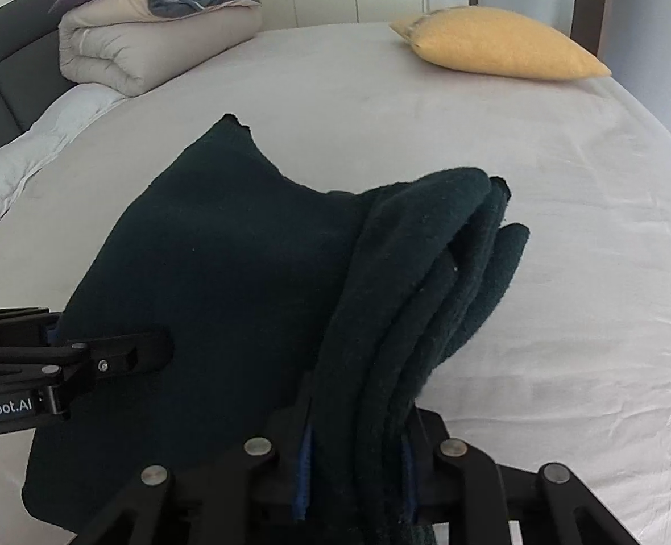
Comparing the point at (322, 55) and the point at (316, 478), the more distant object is the point at (322, 55).
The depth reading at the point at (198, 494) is 63 mm.
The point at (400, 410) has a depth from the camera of 91 mm.
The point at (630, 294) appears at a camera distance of 221 mm.
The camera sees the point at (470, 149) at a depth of 386 mm.
